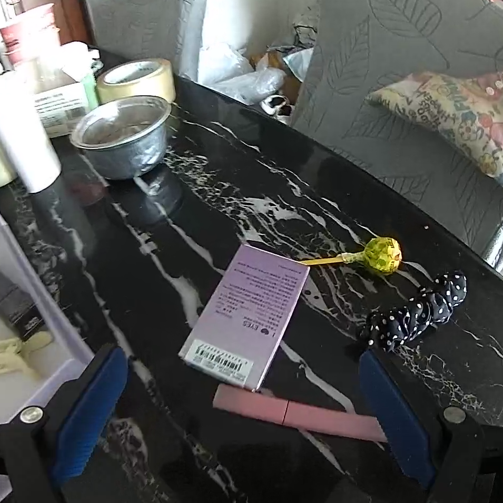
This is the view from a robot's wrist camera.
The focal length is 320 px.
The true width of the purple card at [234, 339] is 4.9 cm.
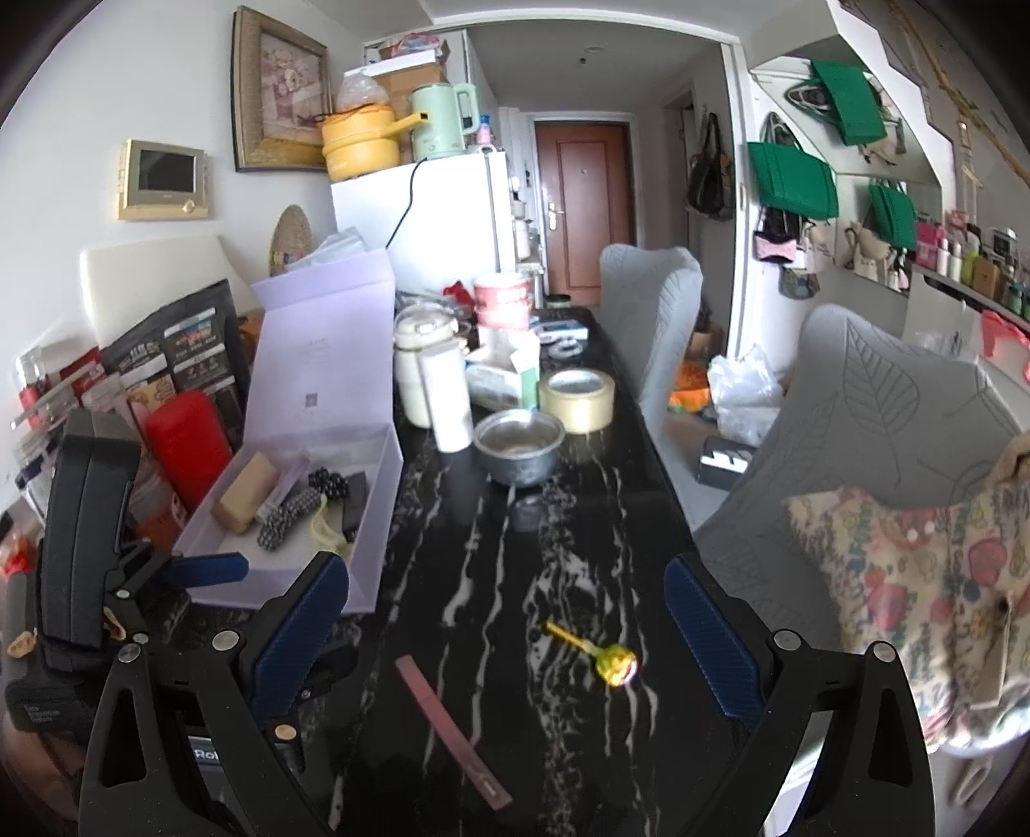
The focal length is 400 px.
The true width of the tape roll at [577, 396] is 9.6 cm.
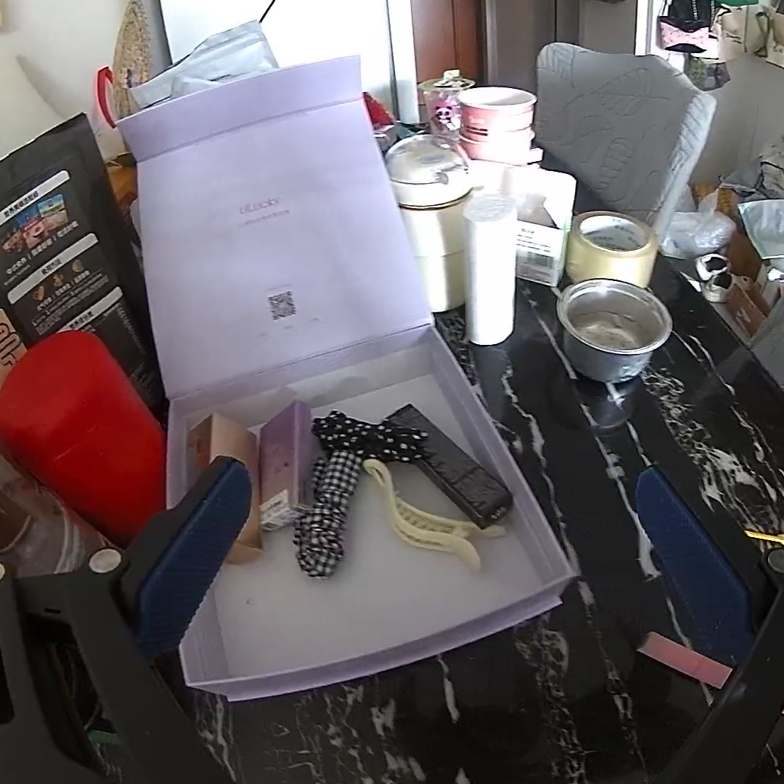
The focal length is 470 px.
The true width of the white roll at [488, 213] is 4.2 cm.
